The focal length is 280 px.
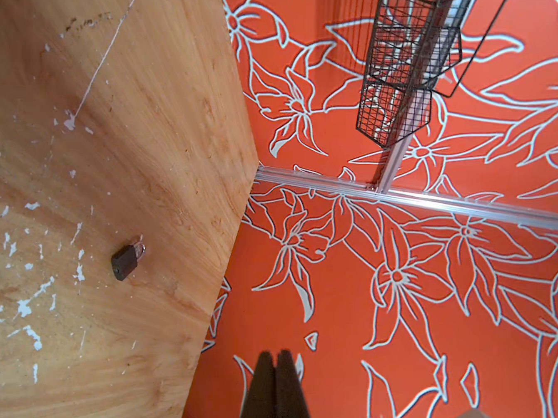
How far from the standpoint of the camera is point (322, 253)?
82.8 cm

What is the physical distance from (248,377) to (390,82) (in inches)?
27.90

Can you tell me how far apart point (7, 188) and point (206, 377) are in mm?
652

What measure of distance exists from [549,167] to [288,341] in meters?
0.73

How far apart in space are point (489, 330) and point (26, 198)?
0.91 metres

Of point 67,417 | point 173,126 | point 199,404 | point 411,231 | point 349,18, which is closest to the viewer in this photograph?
point 67,417

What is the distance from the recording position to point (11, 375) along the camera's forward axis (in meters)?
0.24

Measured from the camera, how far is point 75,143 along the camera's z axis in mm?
263

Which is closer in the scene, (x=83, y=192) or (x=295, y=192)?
(x=83, y=192)

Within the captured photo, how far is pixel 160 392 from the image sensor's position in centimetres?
50.1

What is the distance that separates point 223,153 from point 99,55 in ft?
1.13

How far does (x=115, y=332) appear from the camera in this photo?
0.36 m

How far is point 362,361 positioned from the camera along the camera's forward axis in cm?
69.6

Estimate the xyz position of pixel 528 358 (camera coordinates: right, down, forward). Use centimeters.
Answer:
(57.6, 32.5, 66.5)

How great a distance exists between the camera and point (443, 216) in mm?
843

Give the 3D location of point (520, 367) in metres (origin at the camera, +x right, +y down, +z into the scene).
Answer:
(0.552, 0.341, 0.659)

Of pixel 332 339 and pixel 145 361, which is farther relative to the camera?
pixel 332 339

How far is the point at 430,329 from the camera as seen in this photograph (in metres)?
0.71

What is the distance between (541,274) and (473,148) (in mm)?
376

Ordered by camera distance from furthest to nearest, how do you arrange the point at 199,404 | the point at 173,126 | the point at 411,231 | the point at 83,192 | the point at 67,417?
the point at 411,231
the point at 199,404
the point at 173,126
the point at 67,417
the point at 83,192

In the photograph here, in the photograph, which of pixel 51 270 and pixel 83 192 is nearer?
pixel 51 270

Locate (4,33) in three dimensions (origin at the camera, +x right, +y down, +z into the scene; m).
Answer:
(-0.198, -0.118, 0.195)

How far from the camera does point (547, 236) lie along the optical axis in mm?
788
